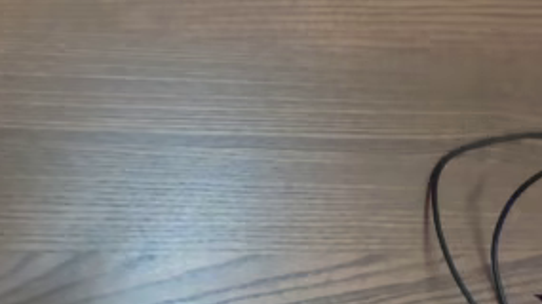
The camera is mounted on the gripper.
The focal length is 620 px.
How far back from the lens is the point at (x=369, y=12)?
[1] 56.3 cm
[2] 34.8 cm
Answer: 1
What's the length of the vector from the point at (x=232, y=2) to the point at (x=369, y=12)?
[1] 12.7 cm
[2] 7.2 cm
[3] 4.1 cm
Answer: 1
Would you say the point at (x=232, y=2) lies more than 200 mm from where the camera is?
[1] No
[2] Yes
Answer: 2
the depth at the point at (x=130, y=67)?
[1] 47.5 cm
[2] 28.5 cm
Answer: 1
